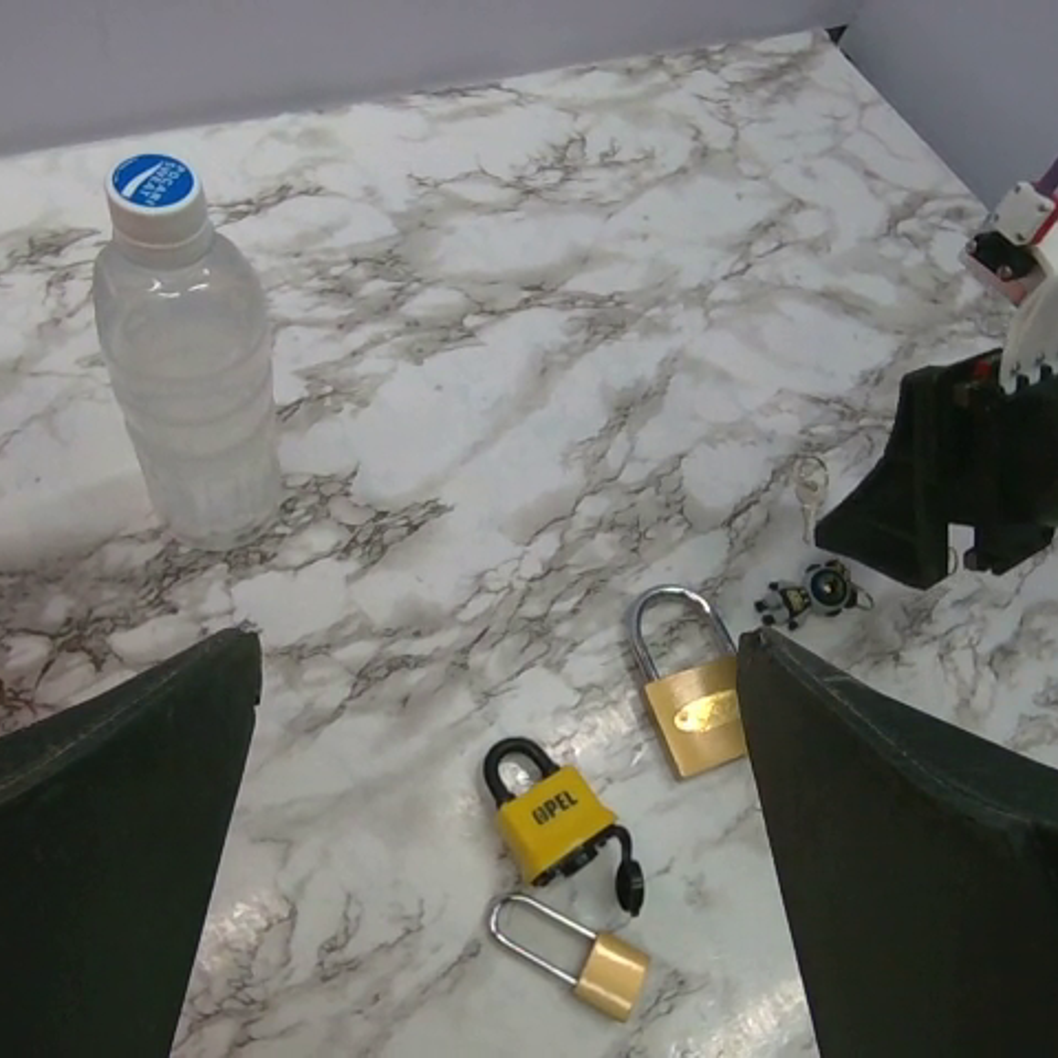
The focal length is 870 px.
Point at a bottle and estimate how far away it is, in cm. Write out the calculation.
Position in the image: (184, 353)
Edges: (108, 368), (271, 328)
Span in pixels = √((271 - 108)² + (368 - 328)²) = 168 px
Physical span ≈ 6.2 cm
Distance from the camera = focal length × physical span / span in pixels = 870 × 6.2 / 168 = 32.1 cm
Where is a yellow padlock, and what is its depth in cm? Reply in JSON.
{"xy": [554, 812], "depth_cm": 38.9}
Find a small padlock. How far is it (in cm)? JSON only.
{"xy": [611, 977], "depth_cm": 37.4}
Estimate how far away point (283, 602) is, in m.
0.436
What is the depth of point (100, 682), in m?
0.400
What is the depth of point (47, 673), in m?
0.396
